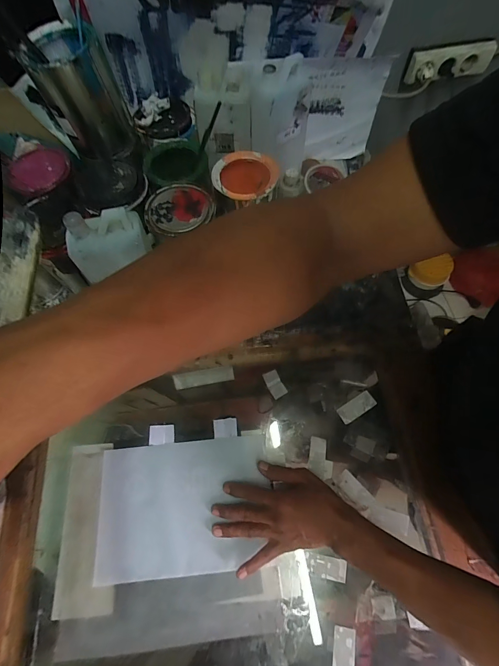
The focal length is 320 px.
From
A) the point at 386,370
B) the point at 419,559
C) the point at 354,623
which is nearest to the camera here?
the point at 419,559

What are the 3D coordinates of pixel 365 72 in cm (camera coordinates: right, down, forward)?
(21.2, -47.7, 58.4)

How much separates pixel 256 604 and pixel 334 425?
0.257m

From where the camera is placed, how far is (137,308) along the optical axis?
0.452 ft

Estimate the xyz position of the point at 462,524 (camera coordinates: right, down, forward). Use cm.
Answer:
(28.9, 25.9, 43.3)

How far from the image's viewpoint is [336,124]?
67.3cm

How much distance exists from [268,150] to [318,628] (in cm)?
75.5

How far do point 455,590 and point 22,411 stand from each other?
1.408ft

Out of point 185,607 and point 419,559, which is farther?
point 185,607

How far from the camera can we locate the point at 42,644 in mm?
406

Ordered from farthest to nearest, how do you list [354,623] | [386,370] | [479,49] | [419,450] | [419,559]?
[479,49], [386,370], [419,450], [354,623], [419,559]

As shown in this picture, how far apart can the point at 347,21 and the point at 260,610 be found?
85.2 centimetres

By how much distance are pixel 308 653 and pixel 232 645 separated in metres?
0.095

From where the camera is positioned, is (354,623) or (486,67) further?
(486,67)

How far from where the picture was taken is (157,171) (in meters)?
0.547

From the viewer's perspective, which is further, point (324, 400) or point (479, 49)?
point (479, 49)

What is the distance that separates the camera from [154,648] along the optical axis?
15.77 inches

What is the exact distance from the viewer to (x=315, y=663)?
15.39 inches

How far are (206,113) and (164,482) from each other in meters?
0.600

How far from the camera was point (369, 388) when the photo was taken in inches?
20.84

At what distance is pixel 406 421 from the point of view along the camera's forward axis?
503 mm

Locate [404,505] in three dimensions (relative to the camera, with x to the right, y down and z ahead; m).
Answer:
(0.222, 0.246, 0.457)

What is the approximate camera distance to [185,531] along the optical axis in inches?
17.81
